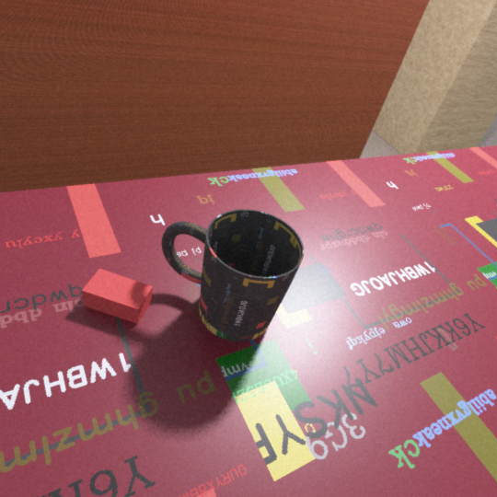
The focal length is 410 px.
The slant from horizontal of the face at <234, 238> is 87 deg.
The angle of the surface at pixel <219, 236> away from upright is 3 deg.
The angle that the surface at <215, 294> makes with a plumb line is 3 deg.
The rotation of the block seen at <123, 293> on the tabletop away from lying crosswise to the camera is 15 deg.
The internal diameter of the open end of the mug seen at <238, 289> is 7.1 centimeters.
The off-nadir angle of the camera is 48 deg.
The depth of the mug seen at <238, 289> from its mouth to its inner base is 7.9 centimeters.
